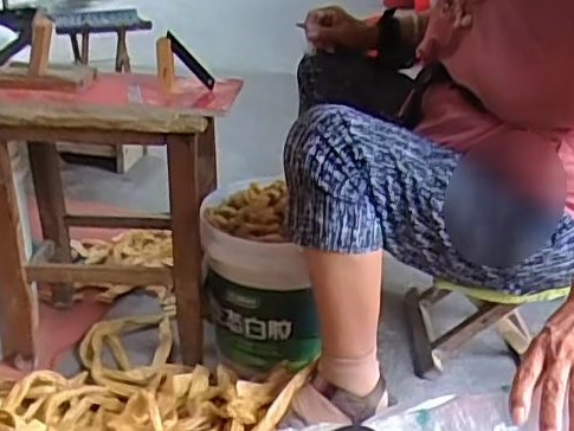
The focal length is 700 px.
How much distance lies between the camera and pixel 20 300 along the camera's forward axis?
107.2 cm

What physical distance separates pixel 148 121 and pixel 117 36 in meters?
1.31

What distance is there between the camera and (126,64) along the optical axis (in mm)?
2336

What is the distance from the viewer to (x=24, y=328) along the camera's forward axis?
3.601 feet

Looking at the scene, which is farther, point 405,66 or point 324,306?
point 405,66

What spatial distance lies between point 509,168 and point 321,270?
11.02 inches

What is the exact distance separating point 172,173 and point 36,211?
0.34 metres

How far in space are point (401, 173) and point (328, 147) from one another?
105 millimetres

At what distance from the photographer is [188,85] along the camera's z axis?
101.3 centimetres

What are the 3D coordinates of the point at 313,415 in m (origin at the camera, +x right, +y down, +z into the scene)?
(0.036, 0.275, 0.962)

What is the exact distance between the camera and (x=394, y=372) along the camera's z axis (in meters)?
1.13

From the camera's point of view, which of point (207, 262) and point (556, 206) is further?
point (207, 262)

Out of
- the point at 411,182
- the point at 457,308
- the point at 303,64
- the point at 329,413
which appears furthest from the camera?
the point at 457,308

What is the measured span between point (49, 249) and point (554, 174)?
831 mm

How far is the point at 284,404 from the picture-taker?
97.1 cm

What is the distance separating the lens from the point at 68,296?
1.30m

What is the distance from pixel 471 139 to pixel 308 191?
0.830ft

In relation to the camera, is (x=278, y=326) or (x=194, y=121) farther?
(x=278, y=326)

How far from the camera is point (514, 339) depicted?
1182 mm

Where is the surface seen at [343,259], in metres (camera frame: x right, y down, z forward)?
(0.070, 0.055, 0.861)

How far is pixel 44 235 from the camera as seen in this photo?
47.66 inches

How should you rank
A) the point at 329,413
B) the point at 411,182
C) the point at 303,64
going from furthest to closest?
the point at 303,64 → the point at 329,413 → the point at 411,182

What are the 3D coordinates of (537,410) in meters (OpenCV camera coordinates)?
(0.221, 0.171, 0.608)
